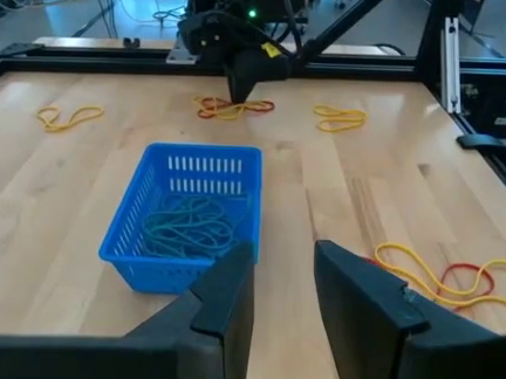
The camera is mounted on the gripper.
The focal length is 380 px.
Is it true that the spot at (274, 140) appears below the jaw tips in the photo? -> no
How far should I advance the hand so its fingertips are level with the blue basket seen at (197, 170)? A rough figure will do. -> ~28 cm
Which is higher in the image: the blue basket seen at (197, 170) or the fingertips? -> the blue basket seen at (197, 170)
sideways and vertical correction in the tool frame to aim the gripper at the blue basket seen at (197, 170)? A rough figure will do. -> 6 cm to the left and 5 cm down
